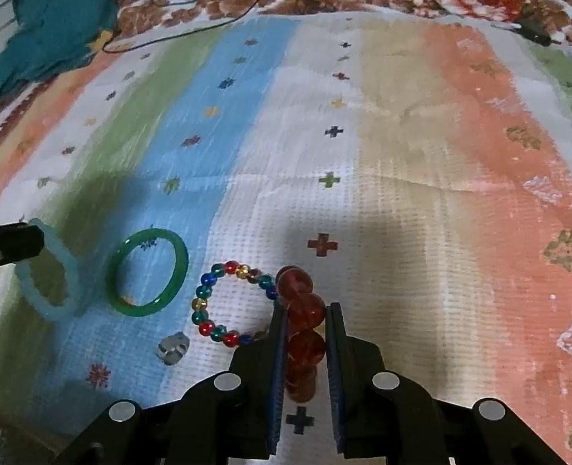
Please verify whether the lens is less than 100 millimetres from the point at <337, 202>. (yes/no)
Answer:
no
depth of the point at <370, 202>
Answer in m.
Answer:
0.245 metres or so.
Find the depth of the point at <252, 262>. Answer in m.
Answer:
Looks like 0.233 metres.
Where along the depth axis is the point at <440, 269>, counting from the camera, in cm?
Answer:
Depth: 20.6 centimetres.
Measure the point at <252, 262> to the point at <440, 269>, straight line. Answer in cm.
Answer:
They're about 12.5 centimetres apart.
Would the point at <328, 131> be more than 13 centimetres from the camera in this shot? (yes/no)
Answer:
yes
